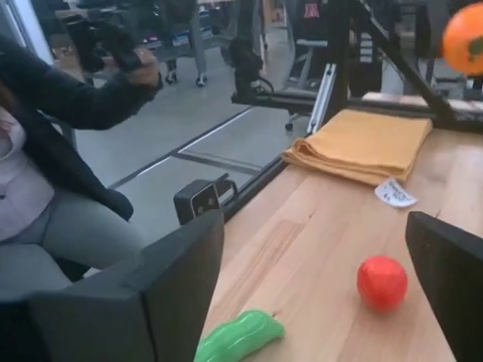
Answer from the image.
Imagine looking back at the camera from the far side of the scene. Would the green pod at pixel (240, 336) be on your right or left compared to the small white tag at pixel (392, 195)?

Right.

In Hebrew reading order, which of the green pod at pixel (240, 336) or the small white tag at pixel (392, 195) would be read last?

The green pod.

